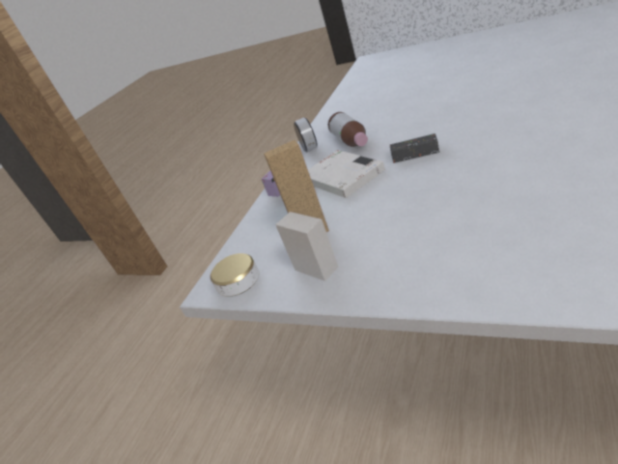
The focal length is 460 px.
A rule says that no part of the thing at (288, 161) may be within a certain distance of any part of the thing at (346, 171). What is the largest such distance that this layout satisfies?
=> 92 mm
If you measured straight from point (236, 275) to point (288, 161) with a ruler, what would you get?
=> 217 mm
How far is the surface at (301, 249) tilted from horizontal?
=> 90 deg
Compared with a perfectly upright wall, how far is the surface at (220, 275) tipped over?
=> 90 deg
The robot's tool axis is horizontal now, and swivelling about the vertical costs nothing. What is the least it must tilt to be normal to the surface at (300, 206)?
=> 0 deg
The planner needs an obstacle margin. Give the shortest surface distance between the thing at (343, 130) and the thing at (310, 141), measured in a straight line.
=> 47 mm
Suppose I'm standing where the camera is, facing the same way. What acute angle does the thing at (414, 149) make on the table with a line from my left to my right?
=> 5 deg
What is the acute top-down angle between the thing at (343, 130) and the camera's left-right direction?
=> 71 deg
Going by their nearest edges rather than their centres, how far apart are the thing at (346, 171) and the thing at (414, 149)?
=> 27 mm
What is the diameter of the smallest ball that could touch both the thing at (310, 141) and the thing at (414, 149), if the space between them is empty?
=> 212 mm
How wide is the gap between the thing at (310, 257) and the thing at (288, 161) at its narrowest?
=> 47 mm
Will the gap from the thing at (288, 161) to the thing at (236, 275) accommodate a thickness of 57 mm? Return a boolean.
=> true
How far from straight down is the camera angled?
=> 57 deg
